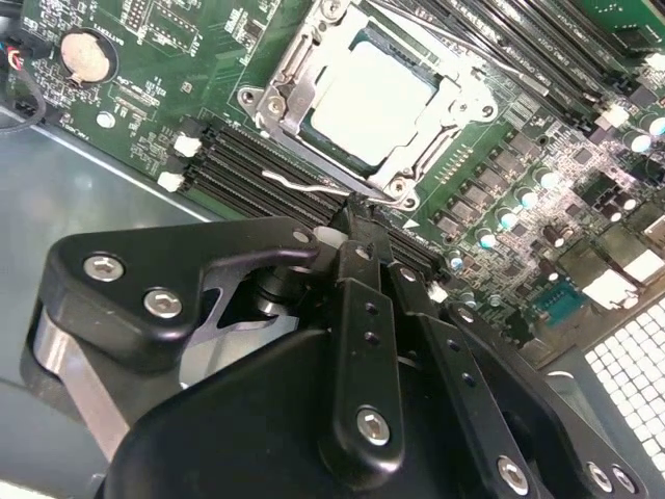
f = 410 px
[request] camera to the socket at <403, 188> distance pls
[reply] The camera is 7.9 in from the socket at <403, 188>.
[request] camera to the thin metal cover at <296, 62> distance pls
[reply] The camera is 6.8 in from the thin metal cover at <296, 62>.
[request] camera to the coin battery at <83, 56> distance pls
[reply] The camera is 6.8 in from the coin battery at <83, 56>.
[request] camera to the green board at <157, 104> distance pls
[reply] The camera is 7.5 in from the green board at <157, 104>.
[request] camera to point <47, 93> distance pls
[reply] The camera is 7.4 in from point <47, 93>.
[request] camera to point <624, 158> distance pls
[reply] The camera is 7.7 in from point <624, 158>.
